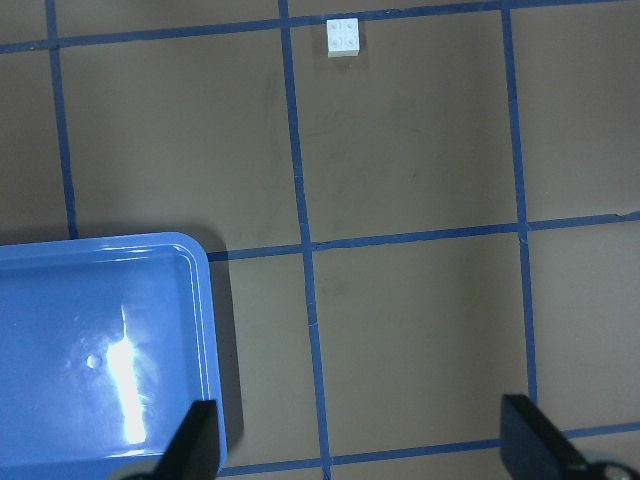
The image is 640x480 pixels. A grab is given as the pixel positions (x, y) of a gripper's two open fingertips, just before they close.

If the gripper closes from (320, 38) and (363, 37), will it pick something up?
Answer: Yes

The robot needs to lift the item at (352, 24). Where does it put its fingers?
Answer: [[317, 42], [366, 39]]

